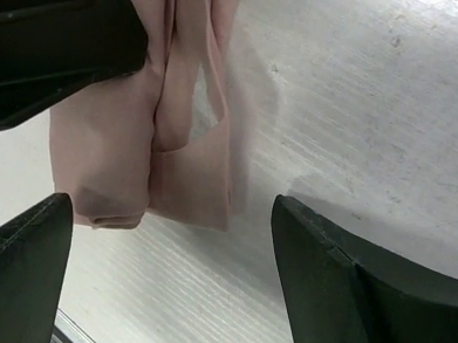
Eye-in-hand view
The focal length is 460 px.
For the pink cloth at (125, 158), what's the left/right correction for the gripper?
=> Left 0.5 inches
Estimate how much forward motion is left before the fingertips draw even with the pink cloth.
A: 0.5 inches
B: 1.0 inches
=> A
